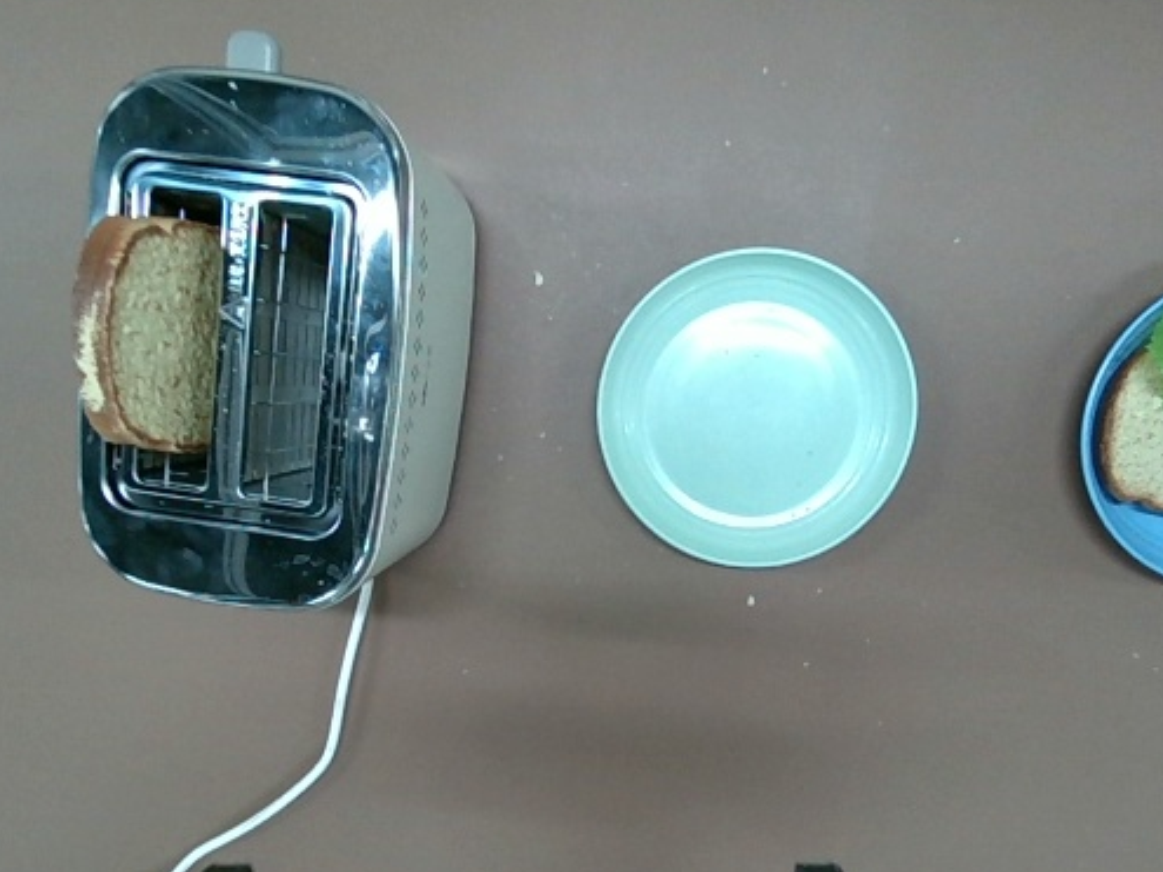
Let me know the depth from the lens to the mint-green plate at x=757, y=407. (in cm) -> about 58.4 centimetres
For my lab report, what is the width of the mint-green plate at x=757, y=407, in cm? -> about 19.8 centimetres
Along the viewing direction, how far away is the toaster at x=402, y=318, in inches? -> about 16.6 inches
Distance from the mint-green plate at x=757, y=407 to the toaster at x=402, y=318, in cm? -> about 25.4 centimetres
